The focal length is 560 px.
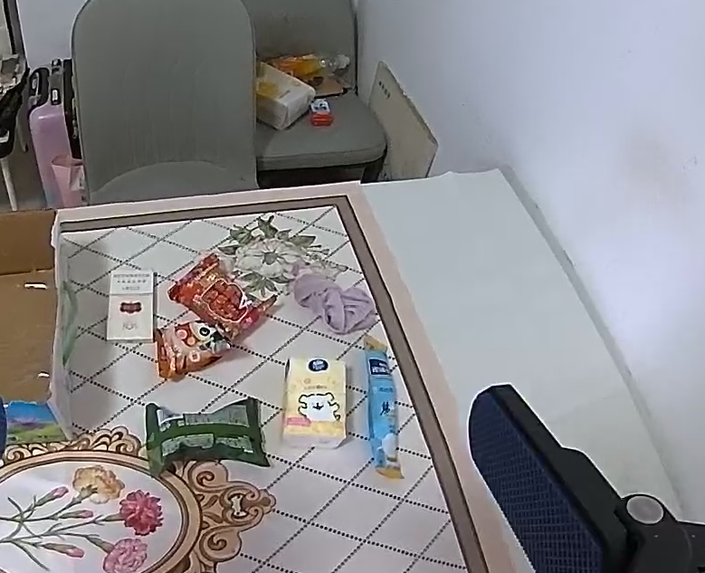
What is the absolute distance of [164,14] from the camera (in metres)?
0.97

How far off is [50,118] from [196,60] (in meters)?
0.44

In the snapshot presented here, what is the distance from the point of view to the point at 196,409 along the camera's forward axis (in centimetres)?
59.0

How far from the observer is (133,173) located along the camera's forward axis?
1159mm

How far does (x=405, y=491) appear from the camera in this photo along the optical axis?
1.925ft

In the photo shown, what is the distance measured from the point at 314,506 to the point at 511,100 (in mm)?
753

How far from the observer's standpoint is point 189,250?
28.32 inches

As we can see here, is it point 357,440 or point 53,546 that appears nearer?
point 53,546

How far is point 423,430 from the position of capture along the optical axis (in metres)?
0.64

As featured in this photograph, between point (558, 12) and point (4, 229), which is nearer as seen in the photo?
point (4, 229)

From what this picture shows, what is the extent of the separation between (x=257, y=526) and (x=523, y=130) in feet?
2.50

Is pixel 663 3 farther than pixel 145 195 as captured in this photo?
No

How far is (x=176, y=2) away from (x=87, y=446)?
0.86m

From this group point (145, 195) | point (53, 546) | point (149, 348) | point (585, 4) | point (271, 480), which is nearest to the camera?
point (53, 546)

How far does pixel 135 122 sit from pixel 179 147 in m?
0.12

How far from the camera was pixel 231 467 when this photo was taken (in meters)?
0.56

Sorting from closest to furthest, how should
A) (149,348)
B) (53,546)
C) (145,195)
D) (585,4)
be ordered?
(53,546)
(149,348)
(585,4)
(145,195)

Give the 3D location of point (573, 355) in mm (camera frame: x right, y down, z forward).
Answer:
(316, 101, 747)

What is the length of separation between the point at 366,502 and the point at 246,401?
171 millimetres

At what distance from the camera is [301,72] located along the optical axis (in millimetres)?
1437

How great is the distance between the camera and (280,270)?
28.75 inches

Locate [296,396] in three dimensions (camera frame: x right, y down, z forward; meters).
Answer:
(-0.056, 0.116, 0.581)

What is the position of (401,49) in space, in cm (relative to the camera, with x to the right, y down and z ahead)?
(13.9, -58.0, 130.3)
